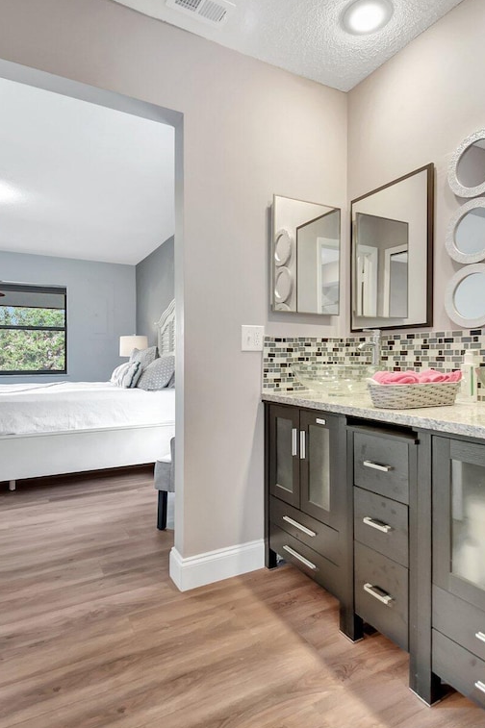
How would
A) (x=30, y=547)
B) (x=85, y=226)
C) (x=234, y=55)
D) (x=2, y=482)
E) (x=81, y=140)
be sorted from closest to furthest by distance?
(x=234, y=55) → (x=30, y=547) → (x=81, y=140) → (x=2, y=482) → (x=85, y=226)

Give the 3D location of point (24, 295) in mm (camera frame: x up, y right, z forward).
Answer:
(1026, -3288, 6392)

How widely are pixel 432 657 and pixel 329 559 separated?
478 millimetres

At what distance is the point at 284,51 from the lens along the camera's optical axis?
1.99 meters

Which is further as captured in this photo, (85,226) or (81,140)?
(85,226)

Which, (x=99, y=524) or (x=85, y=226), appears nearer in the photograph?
(x=99, y=524)

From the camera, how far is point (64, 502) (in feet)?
10.4

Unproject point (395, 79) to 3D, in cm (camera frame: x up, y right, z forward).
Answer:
(137, 74, 202)

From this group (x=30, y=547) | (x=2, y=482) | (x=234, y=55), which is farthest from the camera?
(x=2, y=482)

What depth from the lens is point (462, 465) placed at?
113cm

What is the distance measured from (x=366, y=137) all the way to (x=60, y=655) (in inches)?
105

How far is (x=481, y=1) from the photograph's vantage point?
1643 mm

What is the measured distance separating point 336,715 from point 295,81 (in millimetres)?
2665

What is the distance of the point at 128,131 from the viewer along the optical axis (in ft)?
9.71

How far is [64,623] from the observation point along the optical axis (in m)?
1.65

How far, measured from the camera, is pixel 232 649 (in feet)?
4.84

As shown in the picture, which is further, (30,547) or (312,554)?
(30,547)

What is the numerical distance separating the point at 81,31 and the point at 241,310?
1.27m

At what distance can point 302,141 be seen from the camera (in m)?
2.18

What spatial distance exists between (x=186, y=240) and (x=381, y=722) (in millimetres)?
1851

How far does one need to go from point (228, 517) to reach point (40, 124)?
2.85 m

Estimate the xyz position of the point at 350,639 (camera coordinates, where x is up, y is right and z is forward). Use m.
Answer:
(-1.01, 0.40, 1.50)

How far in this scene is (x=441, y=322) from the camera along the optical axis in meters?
1.83
